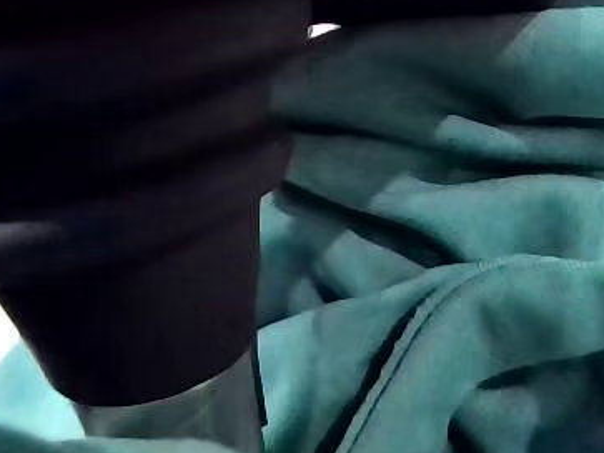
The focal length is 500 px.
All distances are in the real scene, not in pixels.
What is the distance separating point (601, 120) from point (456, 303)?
0.133ft

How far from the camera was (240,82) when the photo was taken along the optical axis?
76 mm

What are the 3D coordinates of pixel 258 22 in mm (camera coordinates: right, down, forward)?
(-6, -26, 69)

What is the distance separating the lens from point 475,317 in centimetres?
8.7

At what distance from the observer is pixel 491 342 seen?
8.7 centimetres

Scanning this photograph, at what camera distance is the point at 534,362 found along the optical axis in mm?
86

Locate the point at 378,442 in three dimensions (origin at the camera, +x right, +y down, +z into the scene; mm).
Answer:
(14, 38, 86)

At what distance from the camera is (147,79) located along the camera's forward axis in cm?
5.8

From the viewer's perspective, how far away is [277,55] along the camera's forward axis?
0.079 m

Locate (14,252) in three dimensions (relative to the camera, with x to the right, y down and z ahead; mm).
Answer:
(-34, 3, 59)

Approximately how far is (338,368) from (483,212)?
0.040m

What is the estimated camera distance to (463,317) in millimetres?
86

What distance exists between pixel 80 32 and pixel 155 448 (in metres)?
0.052

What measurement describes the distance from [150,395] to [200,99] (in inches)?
1.66

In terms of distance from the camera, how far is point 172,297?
0.067 meters

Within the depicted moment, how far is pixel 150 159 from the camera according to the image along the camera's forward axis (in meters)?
0.061

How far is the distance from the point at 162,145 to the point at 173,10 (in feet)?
0.048
